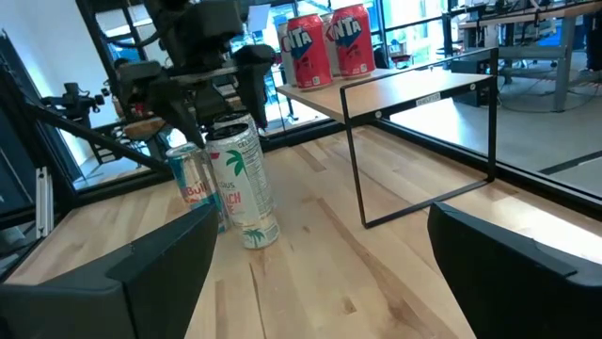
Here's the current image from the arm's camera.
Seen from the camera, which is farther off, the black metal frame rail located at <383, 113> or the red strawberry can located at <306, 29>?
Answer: red strawberry can
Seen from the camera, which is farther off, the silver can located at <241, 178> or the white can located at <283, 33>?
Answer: white can
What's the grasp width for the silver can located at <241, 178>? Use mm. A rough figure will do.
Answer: 57
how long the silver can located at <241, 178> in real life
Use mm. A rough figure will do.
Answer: 162
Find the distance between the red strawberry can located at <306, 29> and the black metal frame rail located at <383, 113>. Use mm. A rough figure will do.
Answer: 246
